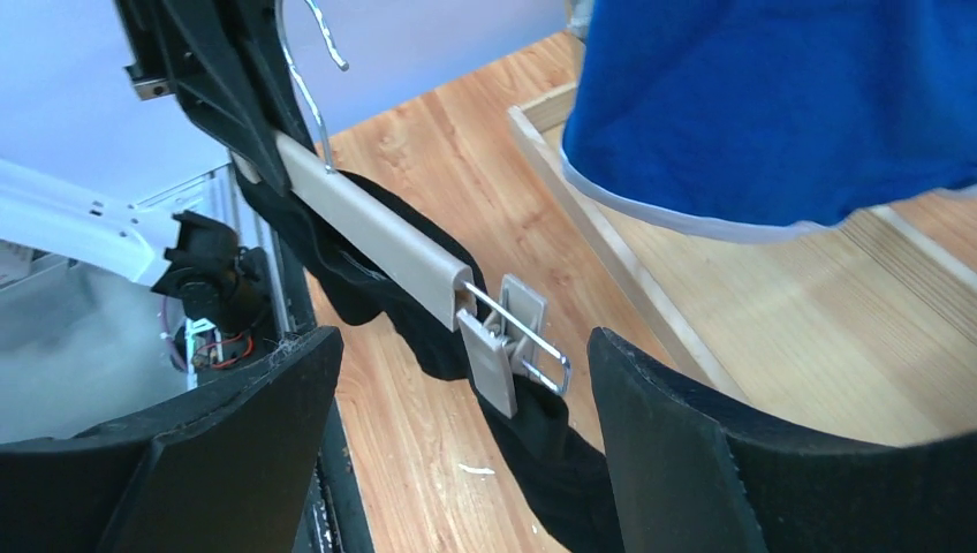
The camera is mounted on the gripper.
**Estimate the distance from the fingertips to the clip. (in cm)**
3 cm.

